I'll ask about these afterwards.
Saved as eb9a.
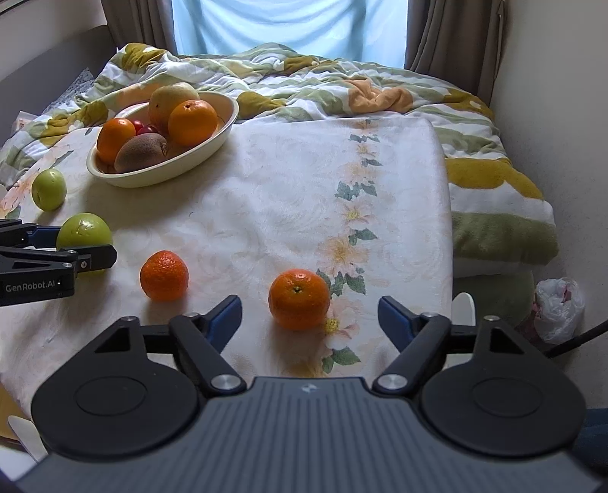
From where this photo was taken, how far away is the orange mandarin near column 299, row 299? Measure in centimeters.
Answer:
15 cm
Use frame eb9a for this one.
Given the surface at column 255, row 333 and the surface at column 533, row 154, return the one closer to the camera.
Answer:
The surface at column 255, row 333
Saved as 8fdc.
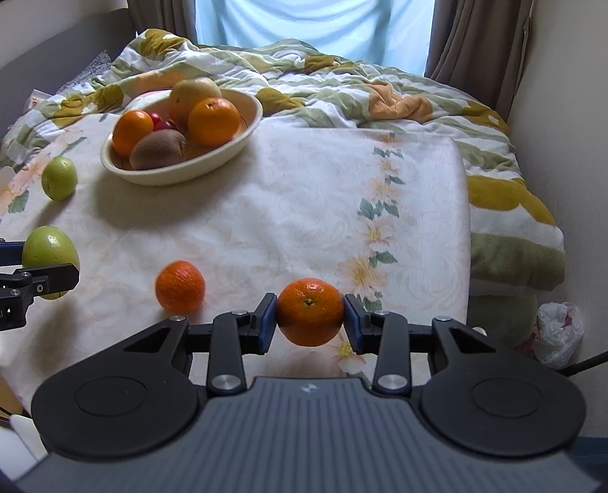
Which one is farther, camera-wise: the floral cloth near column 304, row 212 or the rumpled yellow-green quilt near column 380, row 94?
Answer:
The rumpled yellow-green quilt
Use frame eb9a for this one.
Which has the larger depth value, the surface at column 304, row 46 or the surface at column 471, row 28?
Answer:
The surface at column 304, row 46
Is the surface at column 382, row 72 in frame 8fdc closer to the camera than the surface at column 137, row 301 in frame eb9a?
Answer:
No
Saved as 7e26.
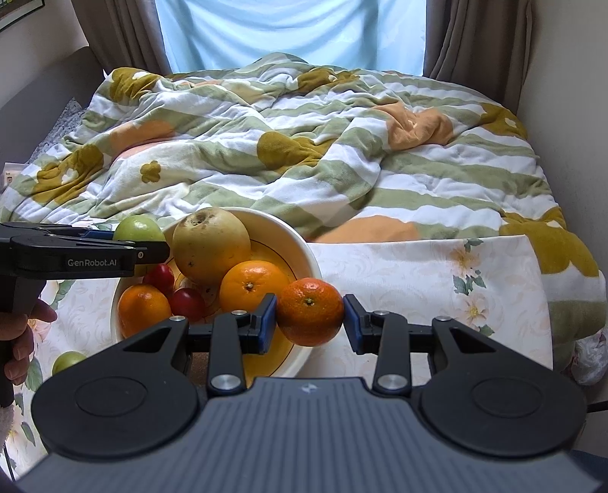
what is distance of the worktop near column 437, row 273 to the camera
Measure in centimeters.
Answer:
25 cm
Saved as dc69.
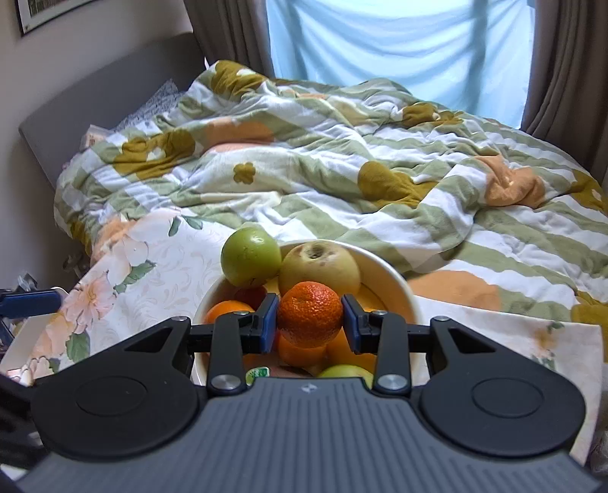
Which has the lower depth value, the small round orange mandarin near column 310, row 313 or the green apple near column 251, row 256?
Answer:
The small round orange mandarin
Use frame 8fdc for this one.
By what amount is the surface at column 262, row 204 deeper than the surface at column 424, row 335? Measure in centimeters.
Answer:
16 cm
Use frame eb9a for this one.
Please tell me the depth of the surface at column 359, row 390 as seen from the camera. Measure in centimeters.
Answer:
5 cm
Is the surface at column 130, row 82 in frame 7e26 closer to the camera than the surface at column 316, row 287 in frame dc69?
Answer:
No
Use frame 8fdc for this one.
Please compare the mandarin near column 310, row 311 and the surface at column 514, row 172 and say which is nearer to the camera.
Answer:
The mandarin near column 310, row 311
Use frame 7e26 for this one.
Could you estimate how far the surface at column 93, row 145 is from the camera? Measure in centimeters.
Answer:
71 cm
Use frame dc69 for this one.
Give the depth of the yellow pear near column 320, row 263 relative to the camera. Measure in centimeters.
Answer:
22 cm
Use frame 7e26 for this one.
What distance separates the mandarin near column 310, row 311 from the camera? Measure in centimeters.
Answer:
12 cm
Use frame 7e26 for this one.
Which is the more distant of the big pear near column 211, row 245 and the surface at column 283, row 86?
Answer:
The surface at column 283, row 86
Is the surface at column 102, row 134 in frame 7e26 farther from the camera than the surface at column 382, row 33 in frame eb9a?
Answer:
No
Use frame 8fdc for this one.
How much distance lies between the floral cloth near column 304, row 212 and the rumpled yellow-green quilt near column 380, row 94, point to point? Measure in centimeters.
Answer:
67 cm
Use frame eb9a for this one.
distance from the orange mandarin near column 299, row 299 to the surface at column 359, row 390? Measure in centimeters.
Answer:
10 cm
